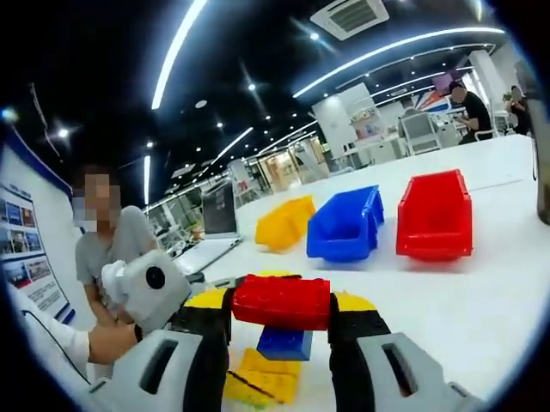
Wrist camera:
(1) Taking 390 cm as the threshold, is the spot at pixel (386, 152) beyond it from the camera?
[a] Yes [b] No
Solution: b
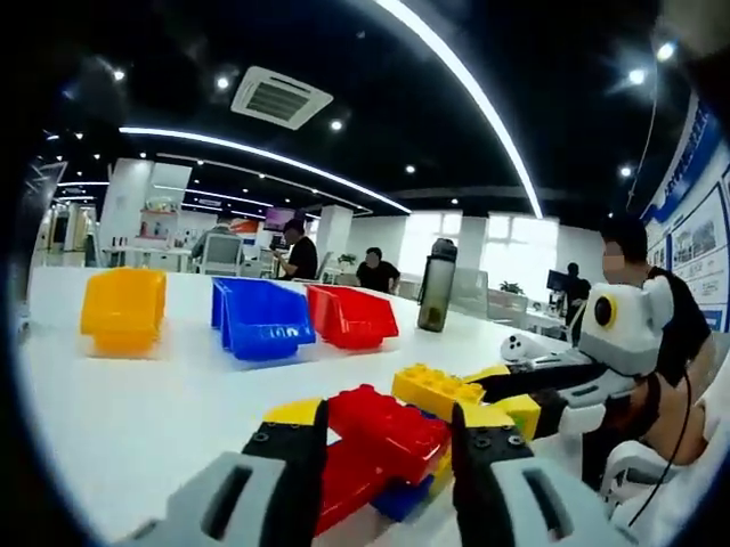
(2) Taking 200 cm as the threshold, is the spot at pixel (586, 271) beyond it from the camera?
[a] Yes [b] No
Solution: a
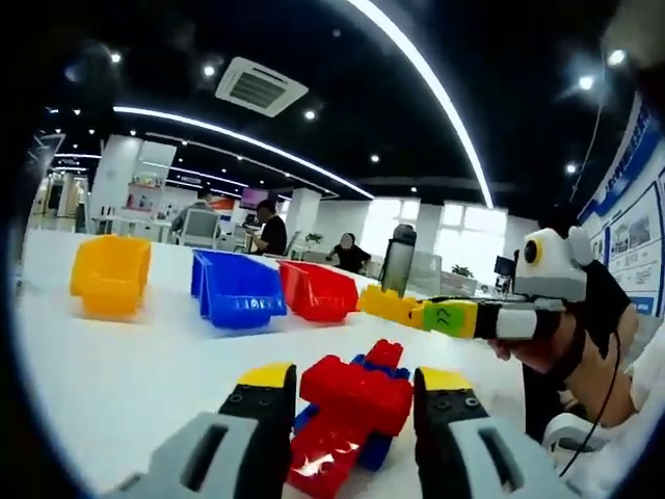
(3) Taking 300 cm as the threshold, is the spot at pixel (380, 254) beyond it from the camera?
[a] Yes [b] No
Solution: a
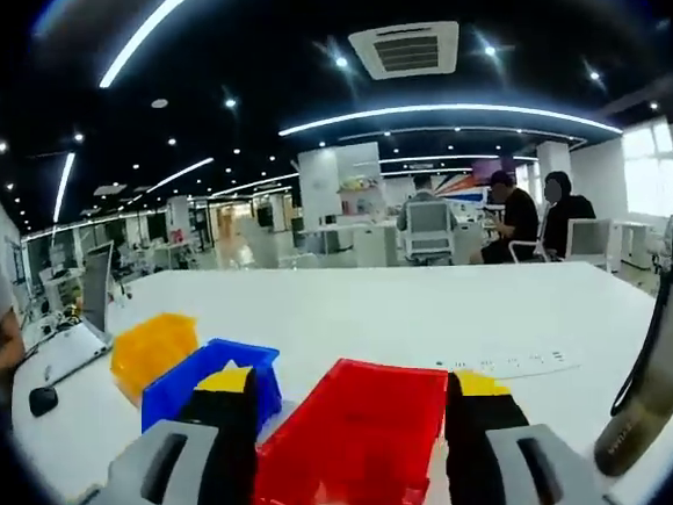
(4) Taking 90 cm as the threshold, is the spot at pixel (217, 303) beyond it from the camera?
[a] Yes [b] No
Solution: b
